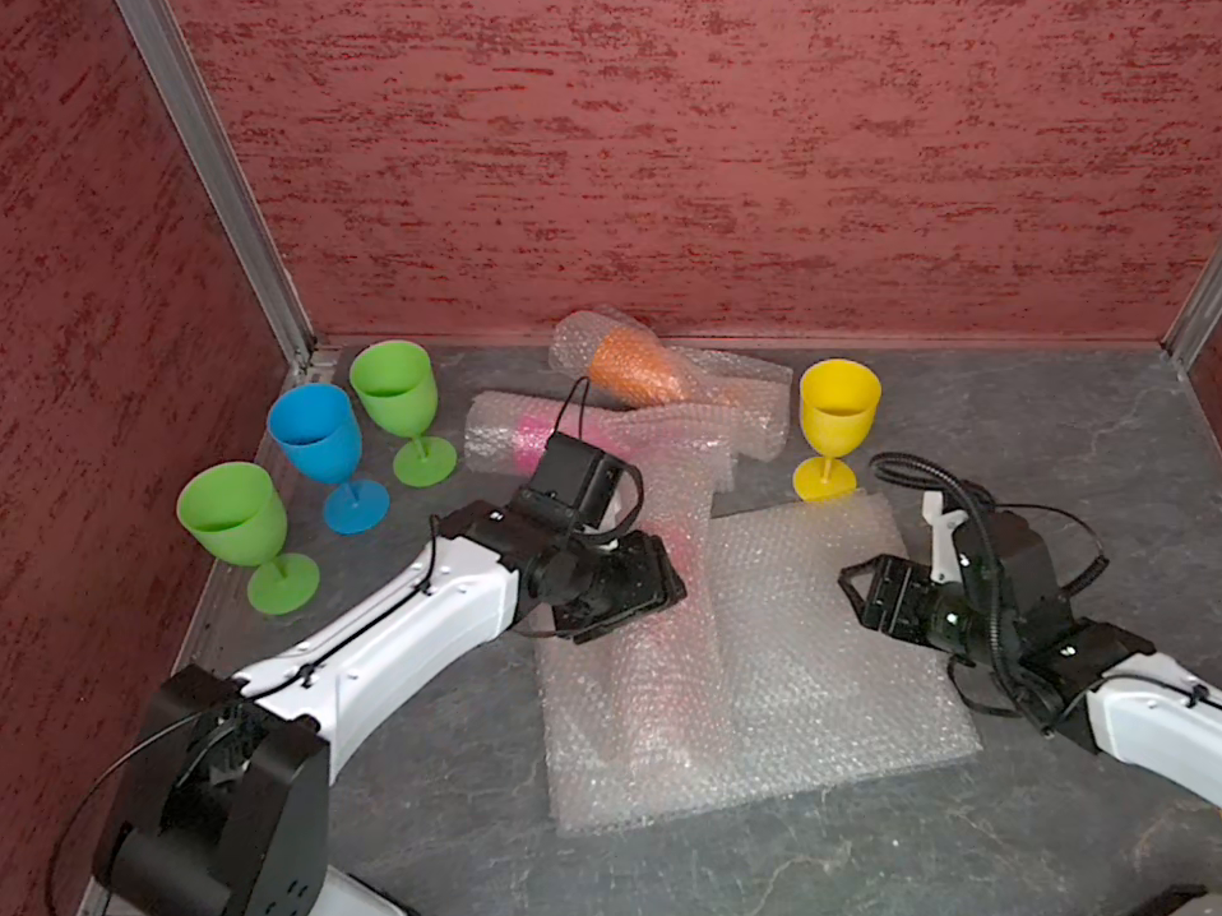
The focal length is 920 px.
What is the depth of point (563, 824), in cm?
81.7
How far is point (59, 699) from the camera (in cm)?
81.0
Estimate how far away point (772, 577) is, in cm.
98.8
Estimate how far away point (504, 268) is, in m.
1.161
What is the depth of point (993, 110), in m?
0.992
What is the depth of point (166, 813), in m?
0.444
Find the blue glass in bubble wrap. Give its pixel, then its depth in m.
(319, 425), 0.974 m
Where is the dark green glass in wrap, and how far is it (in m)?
(396, 382), 1.028 m
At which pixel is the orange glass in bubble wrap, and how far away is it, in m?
(612, 354), 1.110 m
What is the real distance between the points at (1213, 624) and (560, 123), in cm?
88.5
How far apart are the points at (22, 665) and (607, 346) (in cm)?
64.1
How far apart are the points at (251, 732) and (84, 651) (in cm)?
50.8
